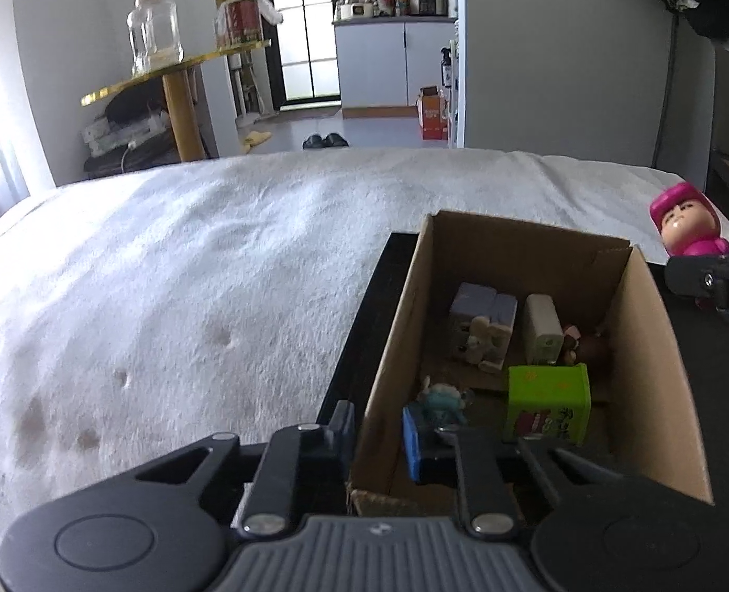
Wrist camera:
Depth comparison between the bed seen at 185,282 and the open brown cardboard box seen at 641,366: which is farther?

the bed

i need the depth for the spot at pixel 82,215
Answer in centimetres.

about 63.2 cm

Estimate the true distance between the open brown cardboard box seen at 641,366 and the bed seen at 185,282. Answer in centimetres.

about 41.3 cm

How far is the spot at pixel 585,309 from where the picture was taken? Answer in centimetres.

about 25.6 cm

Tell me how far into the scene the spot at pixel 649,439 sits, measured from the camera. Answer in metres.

about 0.152 m

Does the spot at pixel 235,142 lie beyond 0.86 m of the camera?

yes

